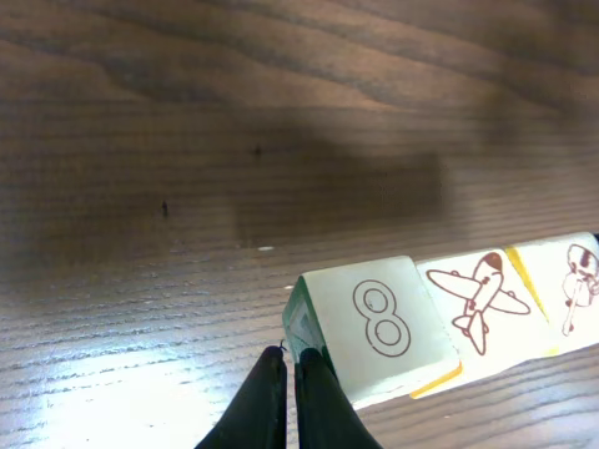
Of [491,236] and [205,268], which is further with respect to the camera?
[491,236]

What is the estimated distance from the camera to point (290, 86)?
0.152m

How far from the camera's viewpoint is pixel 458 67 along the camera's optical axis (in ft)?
0.596

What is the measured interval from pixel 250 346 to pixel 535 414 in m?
0.167

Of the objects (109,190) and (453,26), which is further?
(453,26)

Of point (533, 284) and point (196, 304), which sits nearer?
point (533, 284)

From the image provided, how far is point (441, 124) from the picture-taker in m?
0.179

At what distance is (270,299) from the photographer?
0.500 feet

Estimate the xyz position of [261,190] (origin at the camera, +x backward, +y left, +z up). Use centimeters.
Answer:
(-14.9, 1.4, 1.3)

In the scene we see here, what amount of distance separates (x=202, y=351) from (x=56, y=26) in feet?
0.378

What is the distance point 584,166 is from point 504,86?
69 millimetres

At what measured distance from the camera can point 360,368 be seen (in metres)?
0.086

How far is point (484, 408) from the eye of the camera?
7.85 inches

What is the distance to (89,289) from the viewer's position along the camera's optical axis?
5.06 inches

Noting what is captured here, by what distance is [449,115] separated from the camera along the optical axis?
0.593 feet

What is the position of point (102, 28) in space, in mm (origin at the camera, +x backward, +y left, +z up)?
(-127, 63, 63)

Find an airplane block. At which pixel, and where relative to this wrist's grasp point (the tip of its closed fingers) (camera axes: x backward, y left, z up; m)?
[477, 299], offset (-0.016, -0.051, 0.013)

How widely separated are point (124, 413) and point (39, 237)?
64mm

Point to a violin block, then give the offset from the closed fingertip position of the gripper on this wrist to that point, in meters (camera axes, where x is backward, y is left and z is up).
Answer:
(577, 284), offset (-0.021, -0.082, 0.016)
